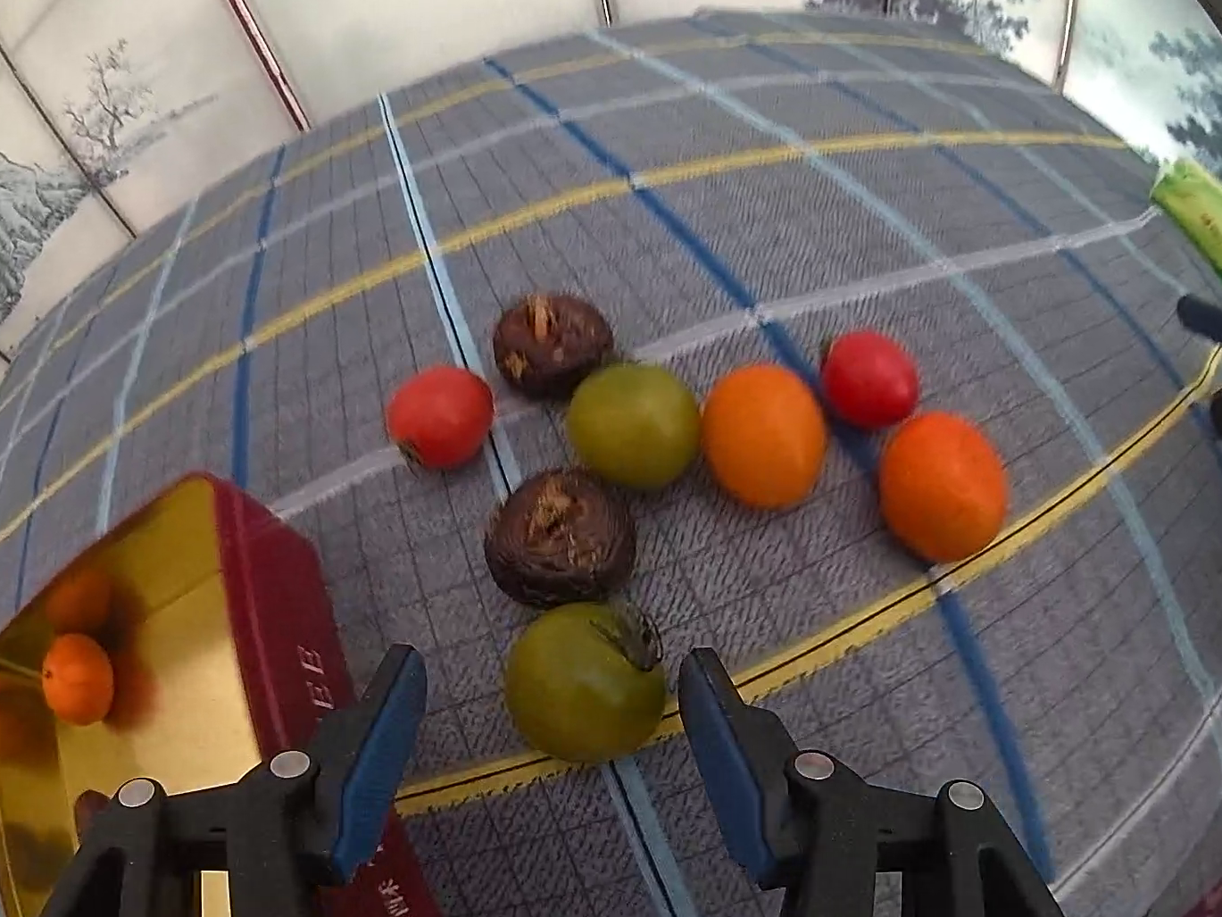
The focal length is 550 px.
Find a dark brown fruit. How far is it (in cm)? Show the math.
Location: (559, 537)
Endpoints: (485, 538), (635, 538)
Span in pixels = 635 − 485 = 150 px
Real span ≈ 3.8 cm
Distance from the camera = focal length × real span / span in pixels = 550 × 3.8 / 150 = 13.9 cm
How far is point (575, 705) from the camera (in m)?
0.110
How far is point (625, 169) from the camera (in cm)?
23.9
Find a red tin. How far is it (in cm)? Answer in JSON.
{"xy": [298, 624], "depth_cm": 14.1}
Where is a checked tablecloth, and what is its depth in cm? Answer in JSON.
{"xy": [860, 204], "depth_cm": 20.0}
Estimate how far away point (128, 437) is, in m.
0.236
